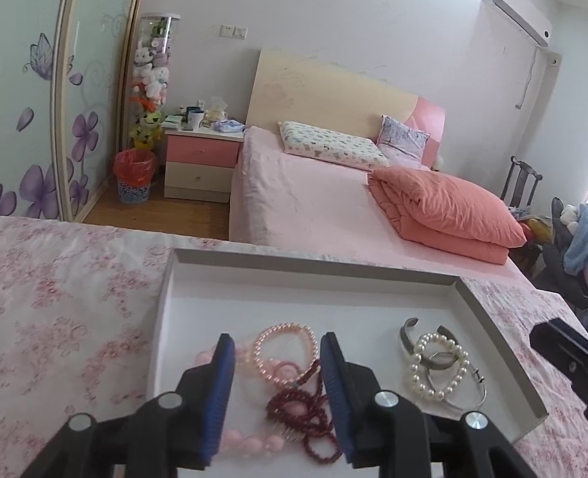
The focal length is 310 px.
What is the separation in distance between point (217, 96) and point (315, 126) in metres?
0.700

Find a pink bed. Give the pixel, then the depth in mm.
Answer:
(329,202), 1275 mm

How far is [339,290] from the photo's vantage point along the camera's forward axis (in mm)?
301

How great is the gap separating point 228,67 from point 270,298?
197.5 cm

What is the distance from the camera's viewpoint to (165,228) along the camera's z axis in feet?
5.156

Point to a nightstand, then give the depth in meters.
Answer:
(202, 167), 1.780 meters

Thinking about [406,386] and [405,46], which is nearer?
[406,386]

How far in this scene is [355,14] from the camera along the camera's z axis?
1685 millimetres

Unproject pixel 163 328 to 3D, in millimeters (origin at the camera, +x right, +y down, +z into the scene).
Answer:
(-93, 63, 199)

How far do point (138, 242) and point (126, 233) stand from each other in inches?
0.98

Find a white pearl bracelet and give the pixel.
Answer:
(437, 367)

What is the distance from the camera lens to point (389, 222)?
1288 millimetres

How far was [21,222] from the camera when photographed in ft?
0.859

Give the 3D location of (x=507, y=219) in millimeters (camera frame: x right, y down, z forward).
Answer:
(1008, -119, 1192)

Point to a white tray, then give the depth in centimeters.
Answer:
[309,287], 29.0 centimeters

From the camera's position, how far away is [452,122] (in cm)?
222.6

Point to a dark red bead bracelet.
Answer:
[304, 412]

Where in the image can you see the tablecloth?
[5,322]

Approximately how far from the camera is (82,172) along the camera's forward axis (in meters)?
1.361

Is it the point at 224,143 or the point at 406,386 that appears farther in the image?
the point at 224,143

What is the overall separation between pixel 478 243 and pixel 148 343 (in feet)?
4.442

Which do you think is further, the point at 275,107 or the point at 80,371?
the point at 275,107

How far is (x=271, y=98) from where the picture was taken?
188.1 centimetres
